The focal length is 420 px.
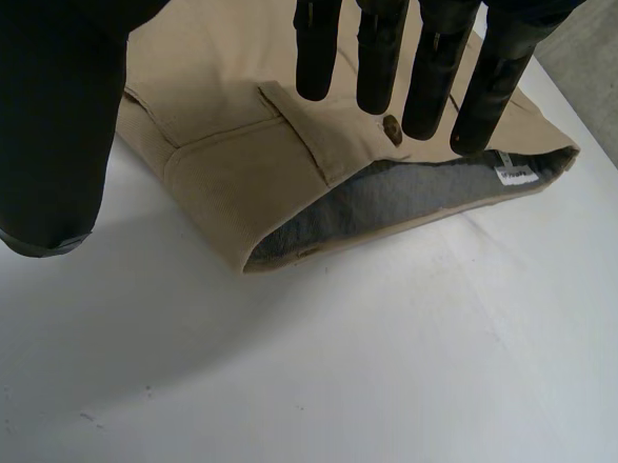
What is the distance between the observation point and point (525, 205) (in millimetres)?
343

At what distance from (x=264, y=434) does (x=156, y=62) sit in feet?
0.484

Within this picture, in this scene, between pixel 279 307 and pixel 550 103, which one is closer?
pixel 279 307

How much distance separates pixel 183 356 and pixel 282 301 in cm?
4.4

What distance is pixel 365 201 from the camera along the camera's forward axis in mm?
211

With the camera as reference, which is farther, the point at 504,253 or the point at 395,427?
the point at 504,253

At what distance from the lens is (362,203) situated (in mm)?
209

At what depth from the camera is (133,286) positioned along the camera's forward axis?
131 millimetres

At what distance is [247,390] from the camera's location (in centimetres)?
13.5

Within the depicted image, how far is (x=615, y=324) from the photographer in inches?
12.97

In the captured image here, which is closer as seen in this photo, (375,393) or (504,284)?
(375,393)

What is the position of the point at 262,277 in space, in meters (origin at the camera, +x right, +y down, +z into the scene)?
(-0.018, 0.018, 0.159)

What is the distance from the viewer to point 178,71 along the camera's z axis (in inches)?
6.77

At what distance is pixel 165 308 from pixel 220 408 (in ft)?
0.117

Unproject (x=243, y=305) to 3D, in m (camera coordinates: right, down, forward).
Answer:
(-0.024, 0.027, 0.149)

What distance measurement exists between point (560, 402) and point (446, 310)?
0.093m

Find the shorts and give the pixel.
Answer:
(235,98)

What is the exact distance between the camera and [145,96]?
0.517 ft
